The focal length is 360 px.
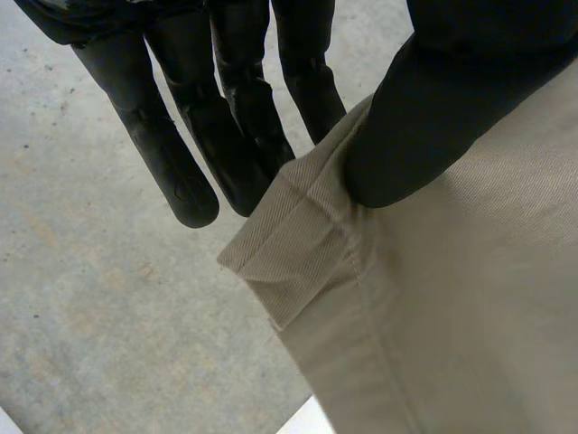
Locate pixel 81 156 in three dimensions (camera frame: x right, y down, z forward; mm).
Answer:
(-411, -125, 696)

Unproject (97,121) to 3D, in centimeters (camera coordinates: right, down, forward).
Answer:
(-39.0, -19.9, 71.2)

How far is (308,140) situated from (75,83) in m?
0.497

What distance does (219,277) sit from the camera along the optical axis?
721 millimetres

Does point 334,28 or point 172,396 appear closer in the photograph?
point 172,396

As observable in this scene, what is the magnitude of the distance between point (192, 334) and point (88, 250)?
257 mm

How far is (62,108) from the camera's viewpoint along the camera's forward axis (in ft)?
2.300

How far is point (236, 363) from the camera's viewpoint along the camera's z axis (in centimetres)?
70.1

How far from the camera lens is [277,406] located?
27.75 inches

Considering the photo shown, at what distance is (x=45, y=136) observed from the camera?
68.6 centimetres

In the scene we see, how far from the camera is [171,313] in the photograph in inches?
27.14

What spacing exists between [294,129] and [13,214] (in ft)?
1.913

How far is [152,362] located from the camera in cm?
66.9

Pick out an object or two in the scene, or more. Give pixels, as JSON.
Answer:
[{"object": "folded hem", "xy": [293, 240]}]

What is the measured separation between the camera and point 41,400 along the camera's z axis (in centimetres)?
62.0

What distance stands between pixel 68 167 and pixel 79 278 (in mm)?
216

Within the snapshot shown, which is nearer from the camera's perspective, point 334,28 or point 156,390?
point 156,390
